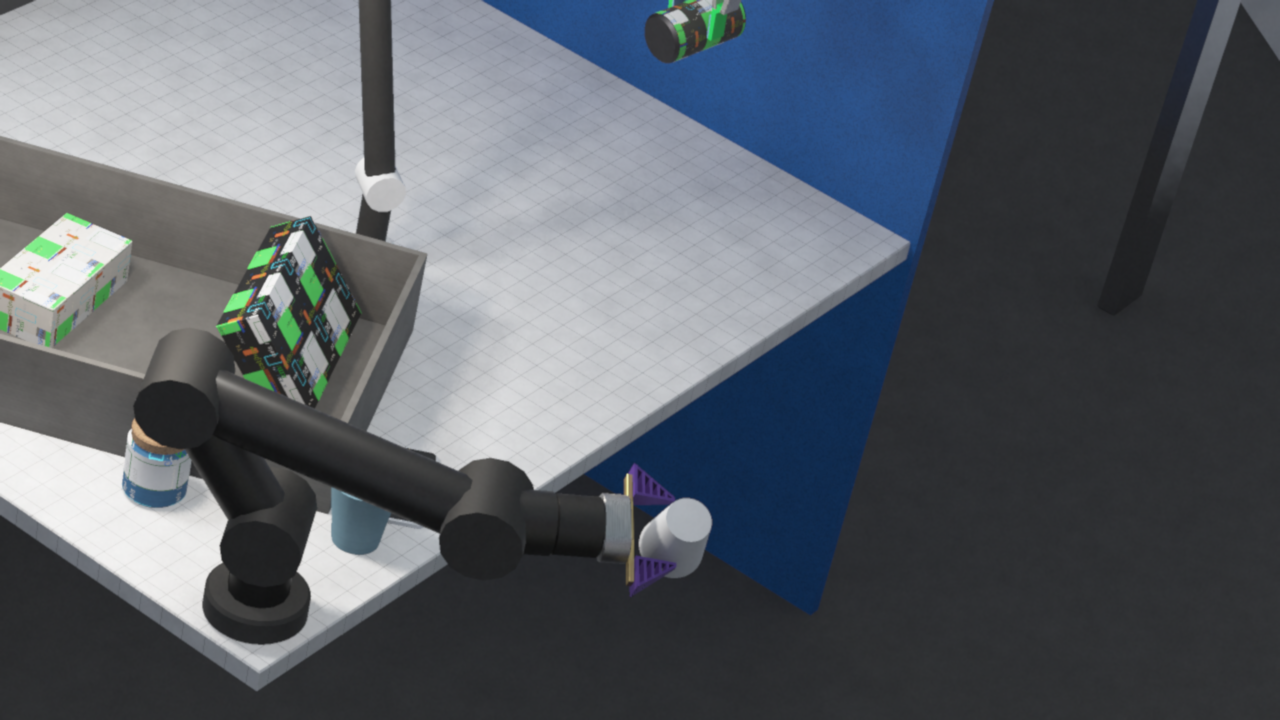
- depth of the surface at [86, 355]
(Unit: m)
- 4.22 m
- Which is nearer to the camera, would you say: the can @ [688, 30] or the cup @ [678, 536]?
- the cup
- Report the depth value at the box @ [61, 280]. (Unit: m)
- 4.23 m
